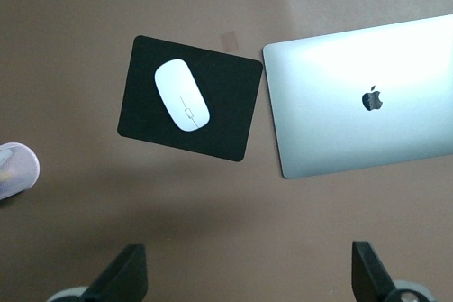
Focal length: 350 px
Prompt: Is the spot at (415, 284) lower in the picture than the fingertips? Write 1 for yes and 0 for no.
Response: 1.

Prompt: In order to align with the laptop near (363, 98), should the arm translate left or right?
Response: Right.

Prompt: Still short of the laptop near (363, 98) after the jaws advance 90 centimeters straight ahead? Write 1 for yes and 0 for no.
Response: 0

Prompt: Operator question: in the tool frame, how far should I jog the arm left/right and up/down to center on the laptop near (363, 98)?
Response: 14.7 centimeters to the right, 6.0 centimeters up.

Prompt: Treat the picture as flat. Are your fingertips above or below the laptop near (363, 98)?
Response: Below.

